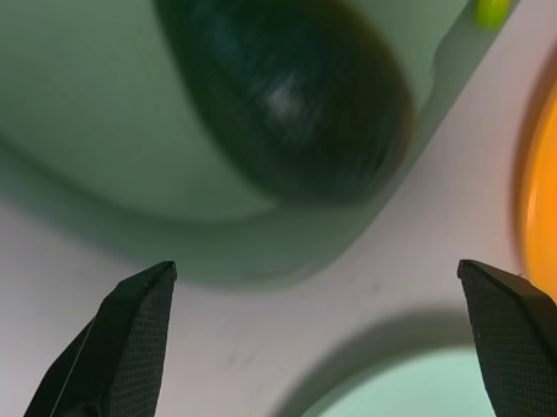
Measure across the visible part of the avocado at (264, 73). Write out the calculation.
Real size ≈ 6.5 cm
Edges: (208, 130), (337, 0)
Apparent size = √((337 − 208)² + (130 − 0)²) = 183 px
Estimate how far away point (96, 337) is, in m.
0.09
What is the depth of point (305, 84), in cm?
15.8
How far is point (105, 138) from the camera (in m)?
0.17
